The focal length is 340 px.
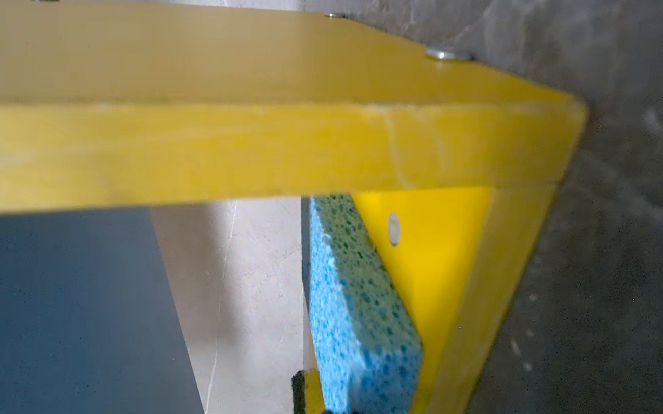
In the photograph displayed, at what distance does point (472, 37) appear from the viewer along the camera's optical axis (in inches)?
3.05

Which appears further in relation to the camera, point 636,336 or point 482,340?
point 482,340

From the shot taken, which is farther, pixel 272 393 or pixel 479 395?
pixel 272 393

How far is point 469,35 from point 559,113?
0.120ft

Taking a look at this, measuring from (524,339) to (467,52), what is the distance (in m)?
0.059

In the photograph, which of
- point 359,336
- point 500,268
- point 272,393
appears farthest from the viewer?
point 272,393

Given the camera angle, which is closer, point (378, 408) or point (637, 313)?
point (637, 313)

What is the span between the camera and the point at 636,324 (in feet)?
0.146

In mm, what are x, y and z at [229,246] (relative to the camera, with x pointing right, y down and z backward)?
(-145, 55, -490)

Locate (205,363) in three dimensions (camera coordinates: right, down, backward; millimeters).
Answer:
(-226, 265, -605)

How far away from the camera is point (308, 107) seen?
44 mm

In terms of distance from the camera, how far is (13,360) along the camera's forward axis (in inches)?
4.44

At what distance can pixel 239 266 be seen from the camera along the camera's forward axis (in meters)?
0.510

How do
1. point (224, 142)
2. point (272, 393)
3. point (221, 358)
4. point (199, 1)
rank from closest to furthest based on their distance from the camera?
point (224, 142) → point (199, 1) → point (221, 358) → point (272, 393)

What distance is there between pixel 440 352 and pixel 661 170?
5.3 centimetres

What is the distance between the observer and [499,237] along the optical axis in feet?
0.198

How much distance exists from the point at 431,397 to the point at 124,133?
0.084 metres

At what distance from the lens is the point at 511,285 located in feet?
0.219

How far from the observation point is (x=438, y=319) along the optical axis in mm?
77

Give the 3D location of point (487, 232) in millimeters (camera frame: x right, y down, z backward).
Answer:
(28, 5, -60)

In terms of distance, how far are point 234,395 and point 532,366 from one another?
724mm

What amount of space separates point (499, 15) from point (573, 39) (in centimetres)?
1.9

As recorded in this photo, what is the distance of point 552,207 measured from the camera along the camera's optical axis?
58mm
